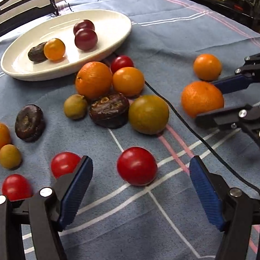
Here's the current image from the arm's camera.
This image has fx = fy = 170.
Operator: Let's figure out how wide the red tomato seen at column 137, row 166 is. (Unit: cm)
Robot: 3.1 cm, roughly.
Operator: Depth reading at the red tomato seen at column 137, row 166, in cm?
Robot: Its depth is about 11.9 cm.
